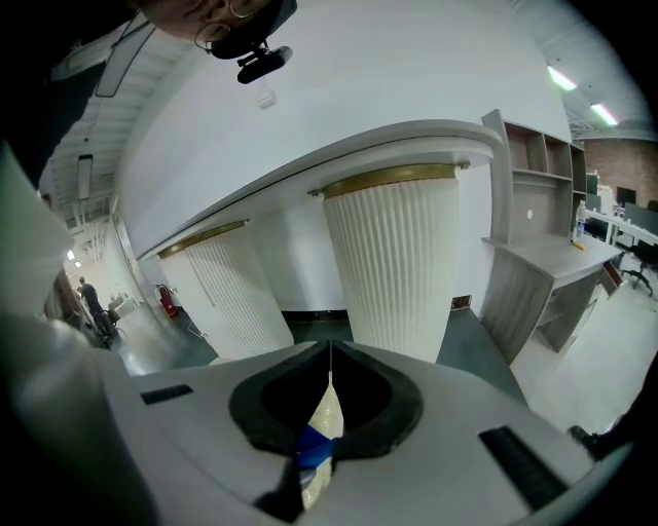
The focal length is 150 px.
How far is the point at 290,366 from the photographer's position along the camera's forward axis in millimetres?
70

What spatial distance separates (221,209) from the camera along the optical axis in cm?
25.9

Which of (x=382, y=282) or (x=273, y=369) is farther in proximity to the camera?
(x=382, y=282)

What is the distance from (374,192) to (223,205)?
0.26m

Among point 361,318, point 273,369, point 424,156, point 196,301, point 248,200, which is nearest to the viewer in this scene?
point 273,369

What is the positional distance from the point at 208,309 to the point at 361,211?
61.5 cm

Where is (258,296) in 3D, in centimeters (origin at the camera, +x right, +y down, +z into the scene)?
(-30.9, 14.8, 62.7)

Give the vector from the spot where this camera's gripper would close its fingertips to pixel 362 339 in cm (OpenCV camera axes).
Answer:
(9.0, 14.7, 26.5)

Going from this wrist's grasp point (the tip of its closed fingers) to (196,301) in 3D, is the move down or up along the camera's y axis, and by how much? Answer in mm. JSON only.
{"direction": "down", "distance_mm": 92}

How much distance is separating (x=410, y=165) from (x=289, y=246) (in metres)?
0.75

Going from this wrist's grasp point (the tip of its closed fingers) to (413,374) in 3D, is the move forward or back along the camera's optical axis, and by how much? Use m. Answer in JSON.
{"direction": "back", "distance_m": 0.047}

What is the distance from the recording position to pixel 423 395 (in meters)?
0.04

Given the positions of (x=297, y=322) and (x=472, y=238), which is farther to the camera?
(x=297, y=322)

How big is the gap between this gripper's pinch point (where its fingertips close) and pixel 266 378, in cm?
5.3

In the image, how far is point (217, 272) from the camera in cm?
47.5

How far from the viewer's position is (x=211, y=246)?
1.480 feet

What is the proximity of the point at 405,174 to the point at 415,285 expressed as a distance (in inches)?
6.88

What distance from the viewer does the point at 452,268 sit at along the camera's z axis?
238 mm

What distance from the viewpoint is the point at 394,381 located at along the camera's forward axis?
0.184 ft

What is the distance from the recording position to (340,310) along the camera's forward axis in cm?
95.5

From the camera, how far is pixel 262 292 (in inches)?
25.94

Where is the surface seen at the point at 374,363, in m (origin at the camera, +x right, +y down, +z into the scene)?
(0.024, 0.054, 0.073)

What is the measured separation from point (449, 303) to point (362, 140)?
1.095 ft

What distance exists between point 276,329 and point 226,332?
0.24m

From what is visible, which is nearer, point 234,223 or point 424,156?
point 424,156

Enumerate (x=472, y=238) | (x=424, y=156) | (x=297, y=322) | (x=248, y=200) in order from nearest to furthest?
1. (x=424, y=156)
2. (x=248, y=200)
3. (x=472, y=238)
4. (x=297, y=322)

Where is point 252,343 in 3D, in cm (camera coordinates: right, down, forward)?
(-33.5, 35.1, 58.2)
